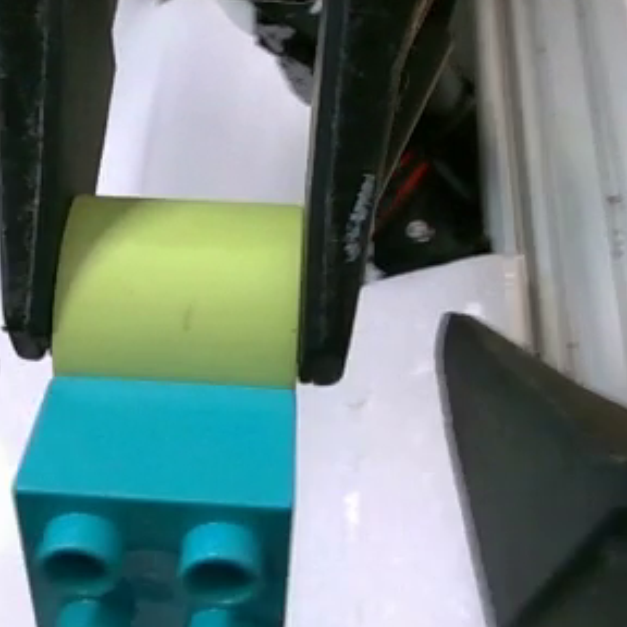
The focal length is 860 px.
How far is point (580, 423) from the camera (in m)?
0.093
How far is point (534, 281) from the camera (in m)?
0.431
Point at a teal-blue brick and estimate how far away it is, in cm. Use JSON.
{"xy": [136, 466], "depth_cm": 9.5}
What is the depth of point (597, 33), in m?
0.481
